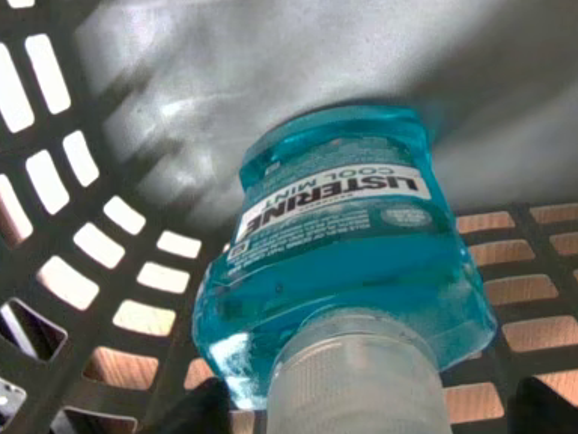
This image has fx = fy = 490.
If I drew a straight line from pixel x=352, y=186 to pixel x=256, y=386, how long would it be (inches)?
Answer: about 2.3 in
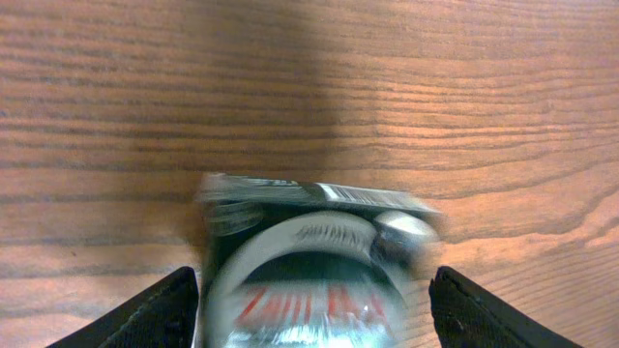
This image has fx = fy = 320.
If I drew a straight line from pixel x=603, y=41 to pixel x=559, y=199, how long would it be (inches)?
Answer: about 5.6 in
